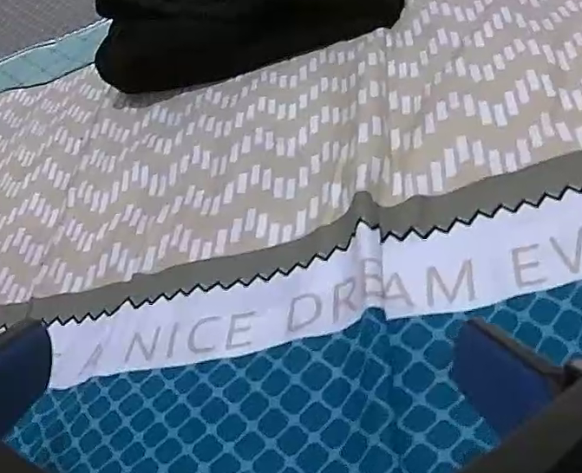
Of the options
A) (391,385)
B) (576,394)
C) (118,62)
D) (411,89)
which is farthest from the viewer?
(118,62)

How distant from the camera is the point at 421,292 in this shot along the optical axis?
24.5cm

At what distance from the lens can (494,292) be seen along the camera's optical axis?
0.23 meters

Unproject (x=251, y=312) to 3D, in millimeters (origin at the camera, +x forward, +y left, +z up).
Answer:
(269, 16, -32)

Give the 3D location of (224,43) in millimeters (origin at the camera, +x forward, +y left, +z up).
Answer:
(411, 43, 126)

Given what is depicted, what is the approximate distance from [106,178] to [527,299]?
0.27 m

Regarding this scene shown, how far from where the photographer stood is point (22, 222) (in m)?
0.39

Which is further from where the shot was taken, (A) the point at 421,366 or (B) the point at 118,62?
(B) the point at 118,62

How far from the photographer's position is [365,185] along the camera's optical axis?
0.28 m

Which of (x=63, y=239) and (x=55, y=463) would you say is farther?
(x=63, y=239)

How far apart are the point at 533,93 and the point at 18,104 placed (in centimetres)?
42.6

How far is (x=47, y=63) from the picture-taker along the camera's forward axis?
0.56 m

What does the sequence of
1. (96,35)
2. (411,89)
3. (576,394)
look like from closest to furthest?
(576,394), (411,89), (96,35)

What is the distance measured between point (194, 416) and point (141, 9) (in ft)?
0.94

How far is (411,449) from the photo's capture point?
0.658 feet

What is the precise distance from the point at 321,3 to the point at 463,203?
0.628ft

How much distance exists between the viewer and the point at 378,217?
0.899ft

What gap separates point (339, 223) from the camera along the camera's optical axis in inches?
11.07

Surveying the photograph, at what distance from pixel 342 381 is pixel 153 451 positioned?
7.6 cm

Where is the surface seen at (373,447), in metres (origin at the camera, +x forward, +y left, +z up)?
(0.203, -0.027, -0.069)

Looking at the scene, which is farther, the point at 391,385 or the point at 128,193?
the point at 128,193

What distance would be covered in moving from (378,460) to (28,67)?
20.42 inches

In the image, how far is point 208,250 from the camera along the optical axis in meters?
0.31
